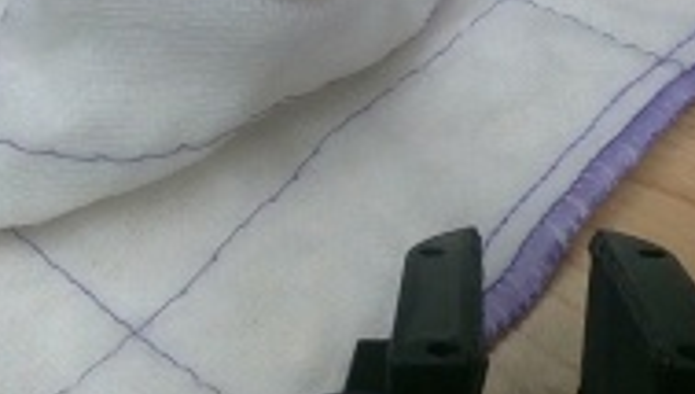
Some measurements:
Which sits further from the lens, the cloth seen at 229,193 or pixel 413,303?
the cloth seen at 229,193
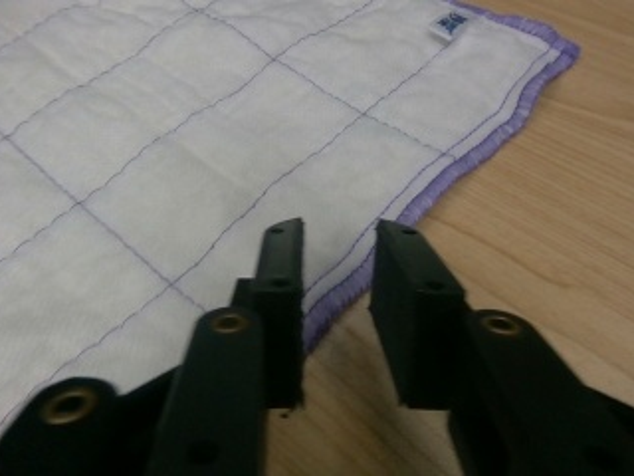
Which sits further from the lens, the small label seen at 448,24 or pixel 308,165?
the small label seen at 448,24
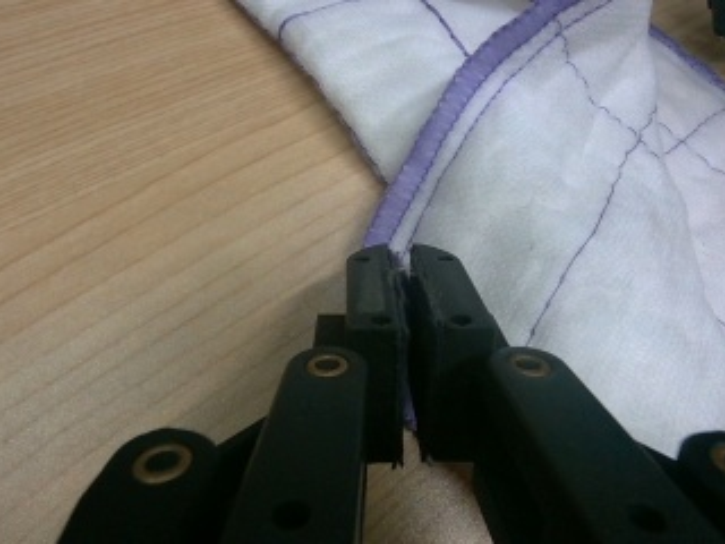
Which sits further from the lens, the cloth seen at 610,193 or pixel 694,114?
pixel 694,114
